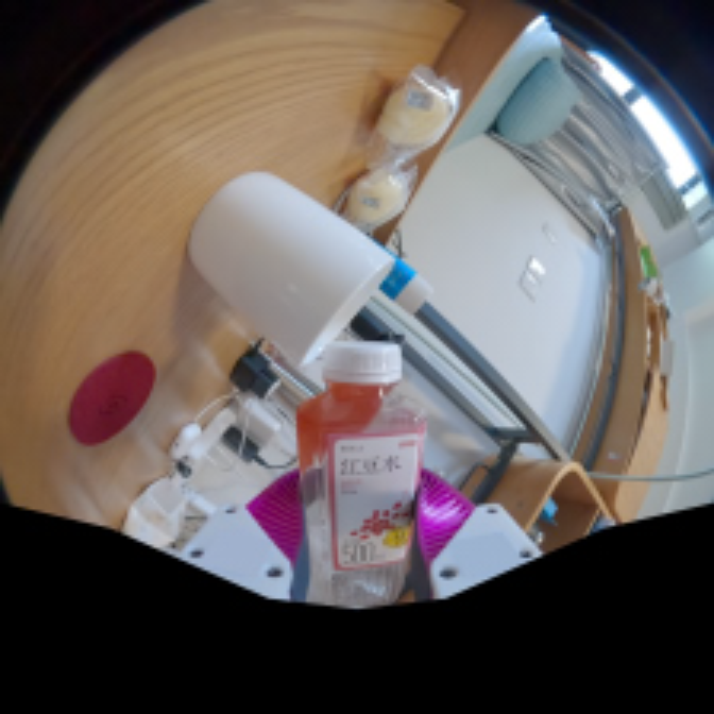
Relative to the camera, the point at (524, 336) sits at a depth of seventy-one centimetres.
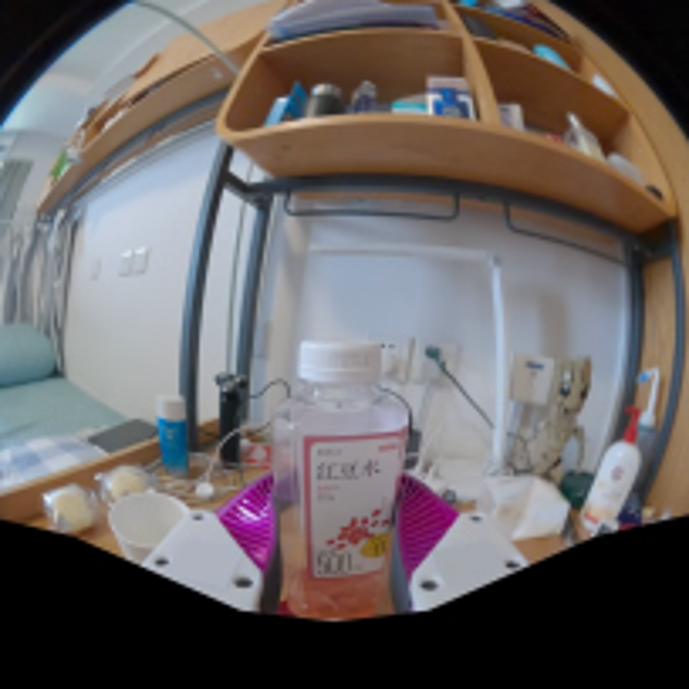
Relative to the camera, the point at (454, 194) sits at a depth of thirty-nine centimetres.
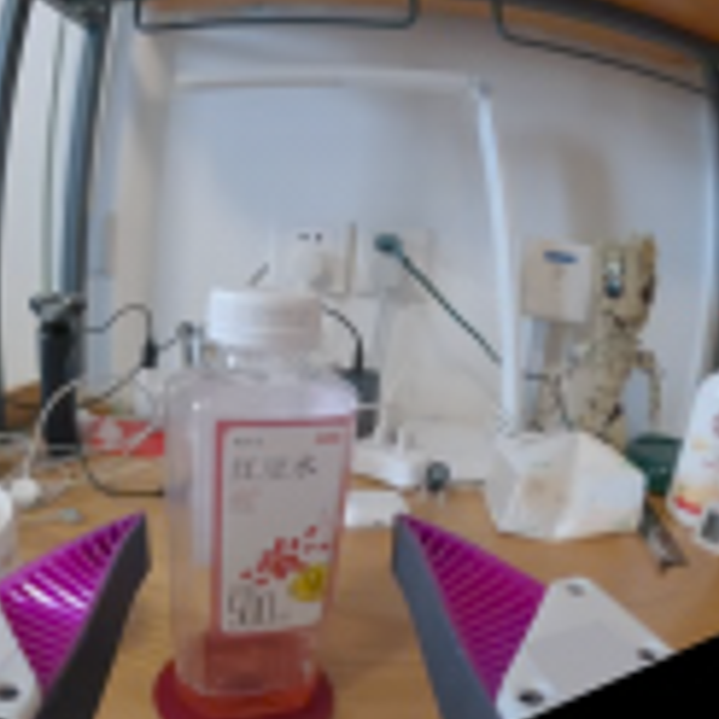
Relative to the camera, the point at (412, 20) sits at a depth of forty centimetres.
